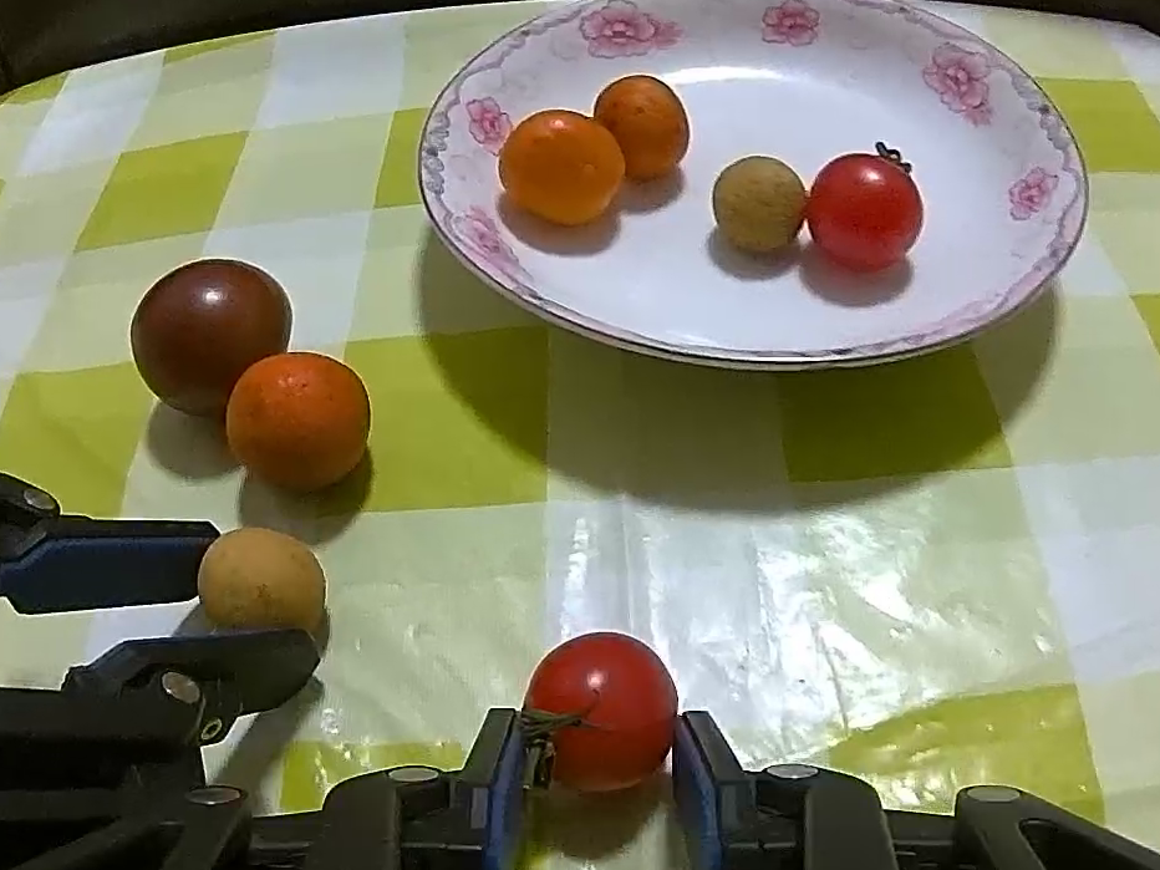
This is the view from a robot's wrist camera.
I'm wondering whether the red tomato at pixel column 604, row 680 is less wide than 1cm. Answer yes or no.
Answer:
No
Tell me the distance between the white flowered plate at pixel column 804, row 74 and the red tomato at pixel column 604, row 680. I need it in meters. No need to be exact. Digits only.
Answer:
0.23
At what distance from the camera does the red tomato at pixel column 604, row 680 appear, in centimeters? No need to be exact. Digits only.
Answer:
14
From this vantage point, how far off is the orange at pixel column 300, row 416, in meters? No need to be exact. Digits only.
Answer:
0.19
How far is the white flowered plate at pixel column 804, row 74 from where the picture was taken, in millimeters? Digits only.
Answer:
276
